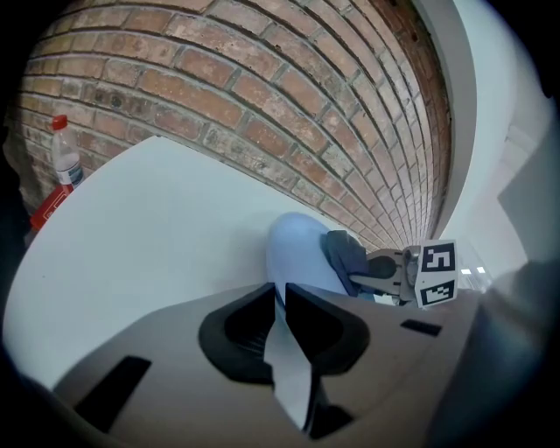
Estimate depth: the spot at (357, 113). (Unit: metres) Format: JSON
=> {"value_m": 0.239}
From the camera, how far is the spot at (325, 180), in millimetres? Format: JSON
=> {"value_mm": 367}
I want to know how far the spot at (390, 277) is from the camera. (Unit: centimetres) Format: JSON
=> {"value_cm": 17.7}
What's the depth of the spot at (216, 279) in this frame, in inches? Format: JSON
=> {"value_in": 5.4}
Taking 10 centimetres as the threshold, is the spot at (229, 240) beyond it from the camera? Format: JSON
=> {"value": true}
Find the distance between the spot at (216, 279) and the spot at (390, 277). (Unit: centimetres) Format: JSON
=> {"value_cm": 26.7}
